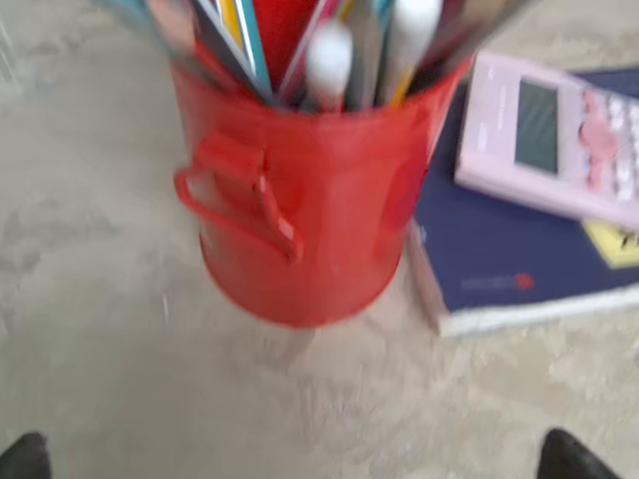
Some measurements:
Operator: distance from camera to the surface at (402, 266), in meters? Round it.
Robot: 0.23
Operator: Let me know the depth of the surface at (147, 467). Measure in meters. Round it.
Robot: 0.19
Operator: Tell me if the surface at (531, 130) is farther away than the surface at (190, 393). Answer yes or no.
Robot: yes
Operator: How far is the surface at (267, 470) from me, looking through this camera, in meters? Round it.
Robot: 0.19
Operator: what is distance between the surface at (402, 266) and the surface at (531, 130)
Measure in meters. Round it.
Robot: 0.09
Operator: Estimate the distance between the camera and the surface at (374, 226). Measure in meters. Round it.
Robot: 0.17
